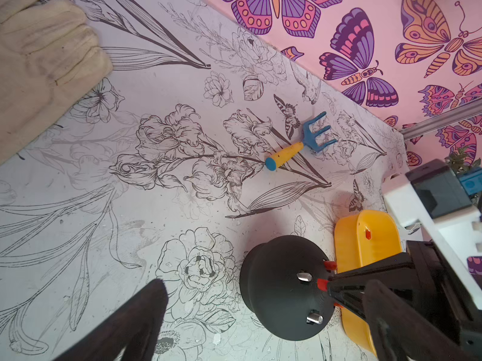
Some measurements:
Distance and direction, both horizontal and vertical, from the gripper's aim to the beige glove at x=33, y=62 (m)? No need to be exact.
left: 0.25m; up: 0.09m
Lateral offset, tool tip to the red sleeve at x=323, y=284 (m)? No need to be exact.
right: 0.06m
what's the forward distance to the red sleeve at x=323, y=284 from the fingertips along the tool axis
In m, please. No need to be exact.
about 0.08m
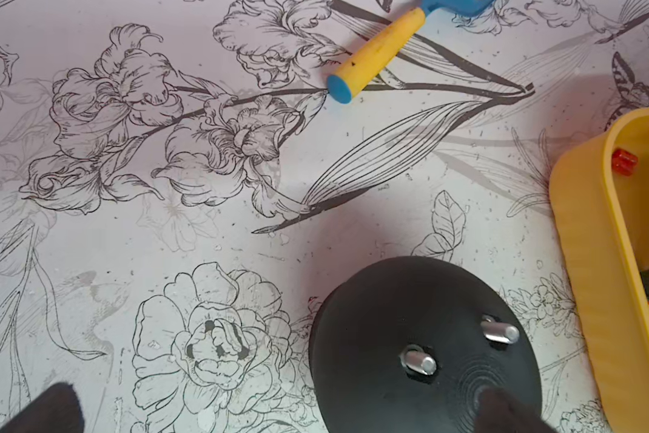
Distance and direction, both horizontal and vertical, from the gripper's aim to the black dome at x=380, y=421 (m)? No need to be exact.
right: 0.04m; down: 0.08m
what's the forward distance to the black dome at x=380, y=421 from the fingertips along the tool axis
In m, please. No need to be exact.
about 0.05m
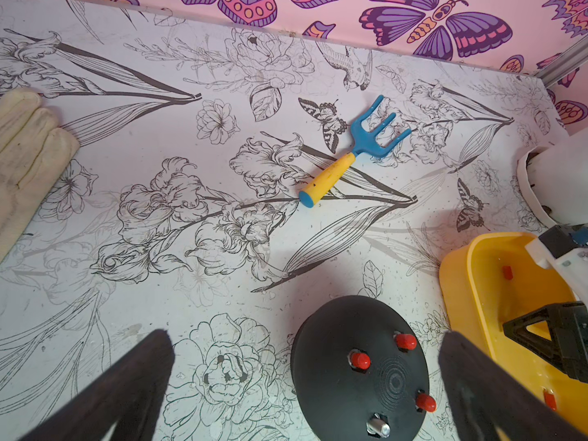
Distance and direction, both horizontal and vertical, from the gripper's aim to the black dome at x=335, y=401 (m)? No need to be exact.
right: 0.02m; down: 0.13m
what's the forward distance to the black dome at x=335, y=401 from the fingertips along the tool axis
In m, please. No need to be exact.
about 0.05m
